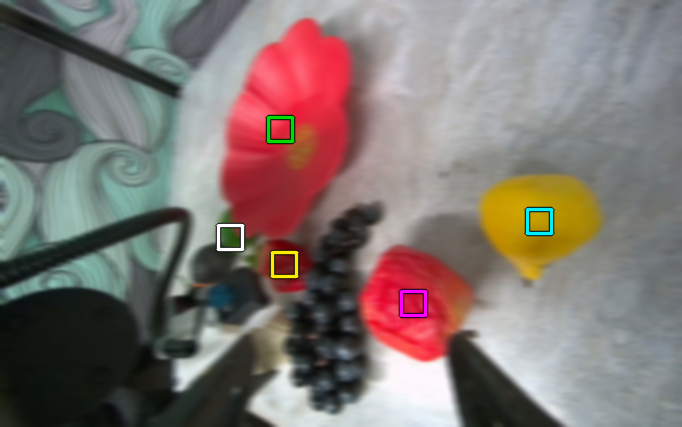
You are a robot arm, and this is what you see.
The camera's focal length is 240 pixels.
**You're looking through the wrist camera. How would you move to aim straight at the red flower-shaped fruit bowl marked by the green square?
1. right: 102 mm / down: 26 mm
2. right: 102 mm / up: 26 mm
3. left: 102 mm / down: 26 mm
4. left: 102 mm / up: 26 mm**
4.

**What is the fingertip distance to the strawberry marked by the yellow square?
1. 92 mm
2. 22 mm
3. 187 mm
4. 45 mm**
3.

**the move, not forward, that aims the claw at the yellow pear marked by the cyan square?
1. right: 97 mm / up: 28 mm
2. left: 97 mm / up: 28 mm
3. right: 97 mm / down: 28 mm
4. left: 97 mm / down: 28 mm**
1.

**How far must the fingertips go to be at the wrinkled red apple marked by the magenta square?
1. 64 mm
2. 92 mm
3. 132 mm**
1.

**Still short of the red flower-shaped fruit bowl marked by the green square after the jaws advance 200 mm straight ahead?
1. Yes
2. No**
1.

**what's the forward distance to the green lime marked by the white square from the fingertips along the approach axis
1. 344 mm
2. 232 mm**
2.

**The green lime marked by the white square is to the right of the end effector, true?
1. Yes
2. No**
2.

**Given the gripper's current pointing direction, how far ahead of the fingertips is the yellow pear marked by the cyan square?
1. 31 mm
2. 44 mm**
2.

